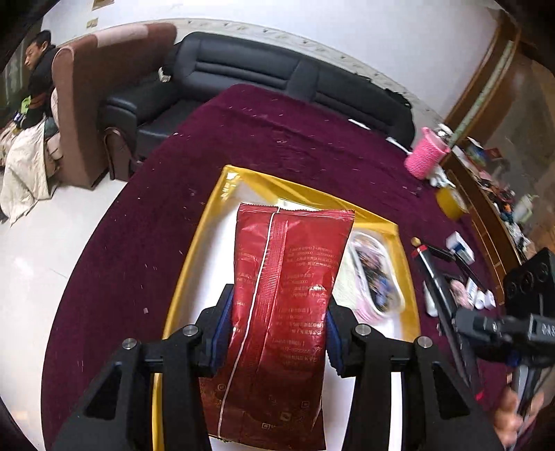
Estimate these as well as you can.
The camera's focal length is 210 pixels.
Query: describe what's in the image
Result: A black gripper holds a shiny dark red bag over a yellow-rimmed white bin on a table with a dark purple-red cover, with seating behind it and small items off to the right.
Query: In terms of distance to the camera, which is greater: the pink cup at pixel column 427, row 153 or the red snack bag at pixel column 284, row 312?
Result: the pink cup
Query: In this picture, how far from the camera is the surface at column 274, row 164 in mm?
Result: 305 mm
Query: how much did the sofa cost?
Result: can't tell from the photo
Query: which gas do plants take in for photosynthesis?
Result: carbon dioxide
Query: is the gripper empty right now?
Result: no, it's holding something
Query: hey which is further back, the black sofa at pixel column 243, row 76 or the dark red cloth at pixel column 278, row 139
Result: the black sofa
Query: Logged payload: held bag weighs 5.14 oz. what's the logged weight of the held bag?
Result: 5.14 oz
